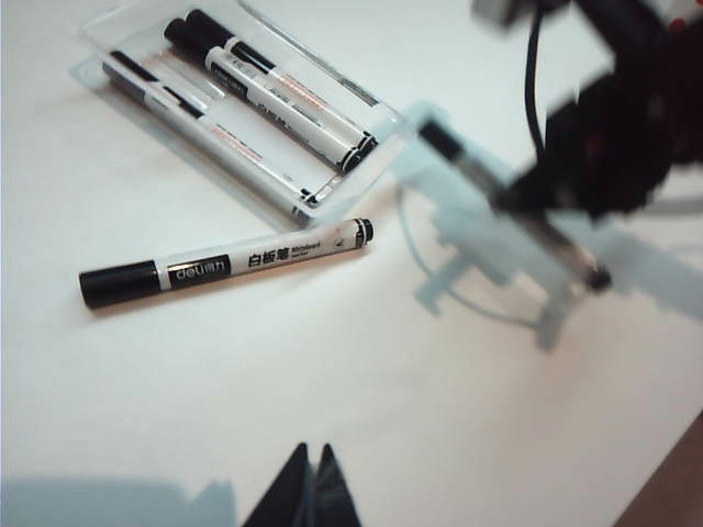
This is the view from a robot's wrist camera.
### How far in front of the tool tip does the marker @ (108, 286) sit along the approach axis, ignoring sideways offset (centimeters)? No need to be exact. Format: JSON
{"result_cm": 12}

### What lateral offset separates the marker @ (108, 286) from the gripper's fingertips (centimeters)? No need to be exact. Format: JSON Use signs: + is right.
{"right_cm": -10}

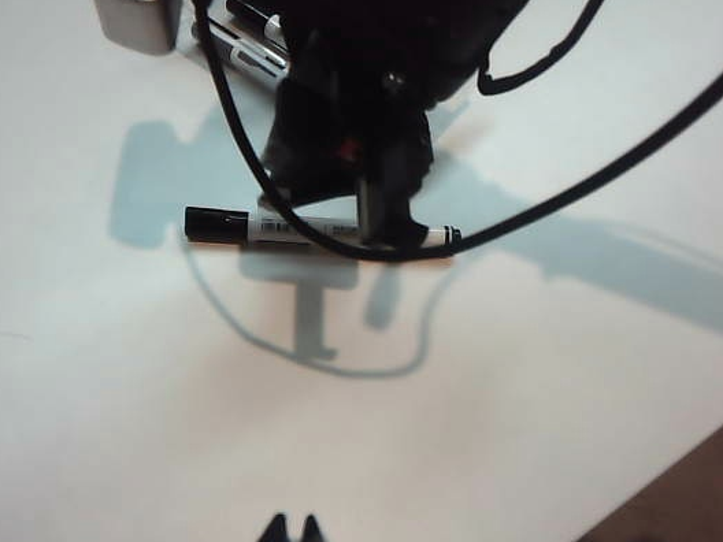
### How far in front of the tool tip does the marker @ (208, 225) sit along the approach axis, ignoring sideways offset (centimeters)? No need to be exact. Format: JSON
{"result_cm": 22}

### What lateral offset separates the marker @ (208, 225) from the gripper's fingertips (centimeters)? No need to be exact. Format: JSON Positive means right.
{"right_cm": -6}

